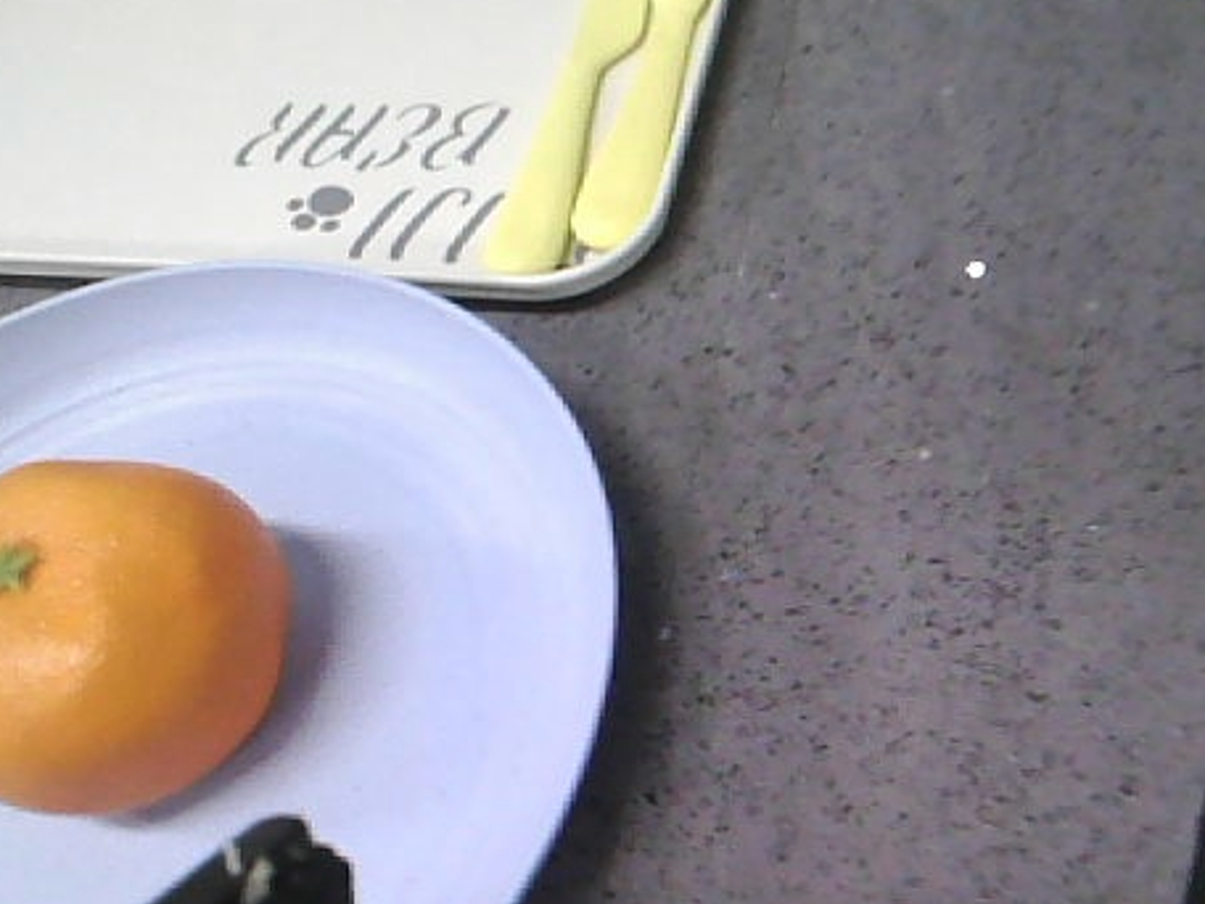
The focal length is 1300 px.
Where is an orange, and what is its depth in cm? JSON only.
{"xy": [93, 611], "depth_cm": 24.5}
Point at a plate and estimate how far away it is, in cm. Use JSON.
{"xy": [421, 479], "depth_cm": 31.8}
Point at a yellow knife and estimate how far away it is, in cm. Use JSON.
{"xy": [527, 241], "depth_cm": 35.6}
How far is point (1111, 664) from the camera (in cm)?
27.4
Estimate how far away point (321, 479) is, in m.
0.33
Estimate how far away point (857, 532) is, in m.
0.30
